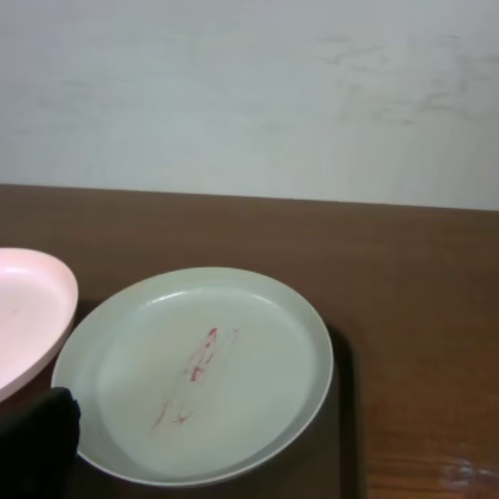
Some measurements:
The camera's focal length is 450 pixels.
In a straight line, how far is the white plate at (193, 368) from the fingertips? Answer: 245mm
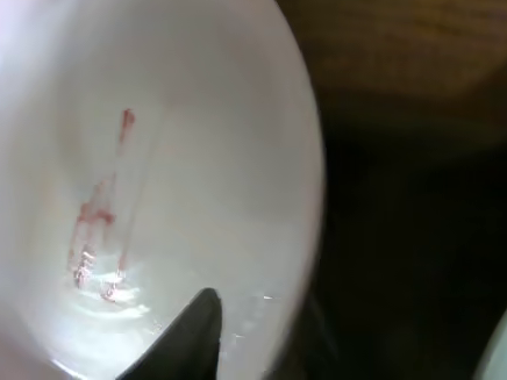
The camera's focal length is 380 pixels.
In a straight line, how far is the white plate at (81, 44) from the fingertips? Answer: 126mm
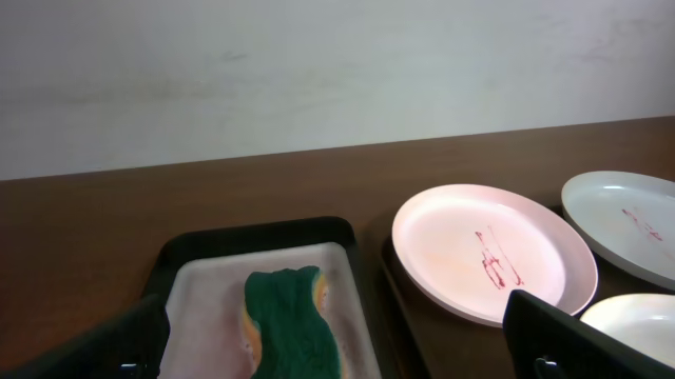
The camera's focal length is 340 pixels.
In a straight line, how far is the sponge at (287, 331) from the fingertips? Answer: 176mm
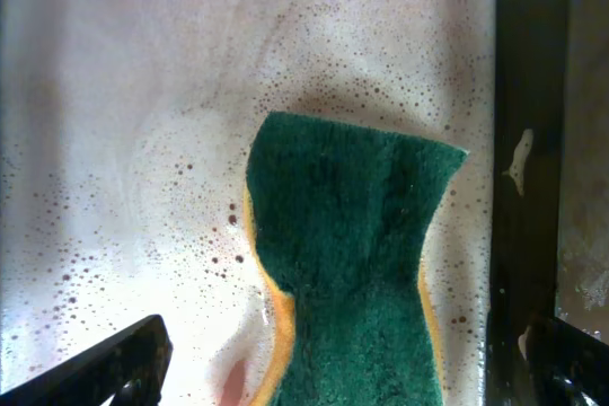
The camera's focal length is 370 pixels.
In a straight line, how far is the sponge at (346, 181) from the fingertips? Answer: 43mm
